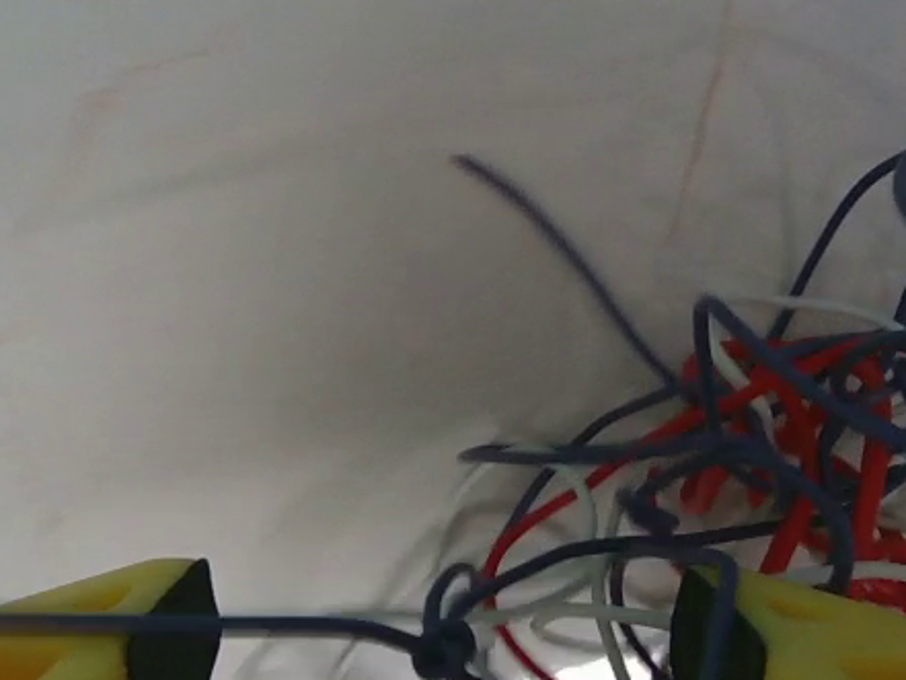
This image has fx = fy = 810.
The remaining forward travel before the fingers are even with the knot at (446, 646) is 29 millimetres.
